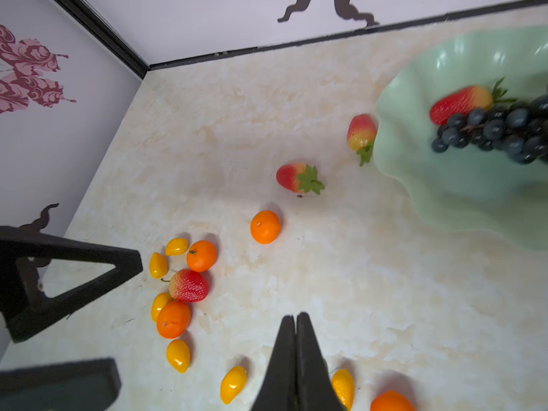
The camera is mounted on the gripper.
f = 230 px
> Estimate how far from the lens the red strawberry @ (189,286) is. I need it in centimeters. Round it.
Around 32 centimeters.
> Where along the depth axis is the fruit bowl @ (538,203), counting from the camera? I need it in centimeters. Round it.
Roughly 22 centimeters from the viewpoint.
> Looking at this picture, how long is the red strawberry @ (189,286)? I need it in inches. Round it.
About 2 inches.
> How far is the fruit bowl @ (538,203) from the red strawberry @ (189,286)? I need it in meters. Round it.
Estimated: 0.41 meters.
